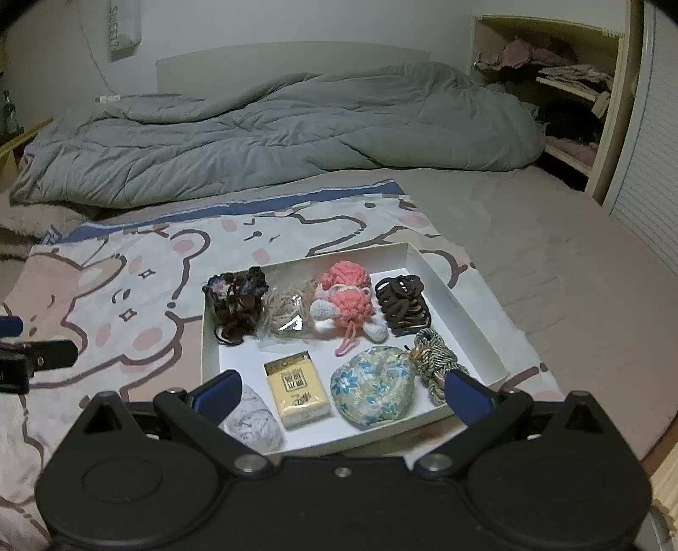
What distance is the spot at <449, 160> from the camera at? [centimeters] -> It's 87.5 centimeters away.
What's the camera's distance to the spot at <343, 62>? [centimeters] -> The depth is 104.4 centimeters.
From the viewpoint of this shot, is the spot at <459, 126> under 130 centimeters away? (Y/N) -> Y.
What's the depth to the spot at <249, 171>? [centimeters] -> Its depth is about 76.6 centimeters.
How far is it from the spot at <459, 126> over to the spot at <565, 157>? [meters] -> Somewhere around 0.425 meters.
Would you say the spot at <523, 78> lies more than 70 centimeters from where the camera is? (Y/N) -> Y.
